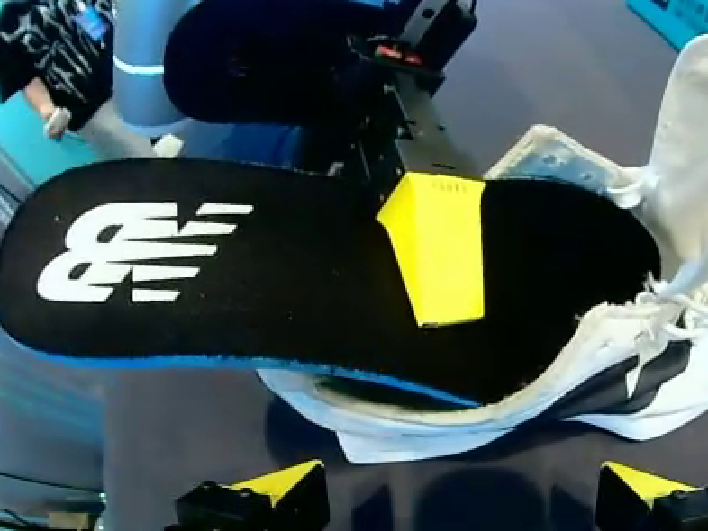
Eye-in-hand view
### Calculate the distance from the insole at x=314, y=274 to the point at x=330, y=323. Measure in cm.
Straight line: 1.3cm.

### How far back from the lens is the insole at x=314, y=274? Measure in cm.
Roughly 9.4cm.

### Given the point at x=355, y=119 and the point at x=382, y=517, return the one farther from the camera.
The point at x=382, y=517, by depth.

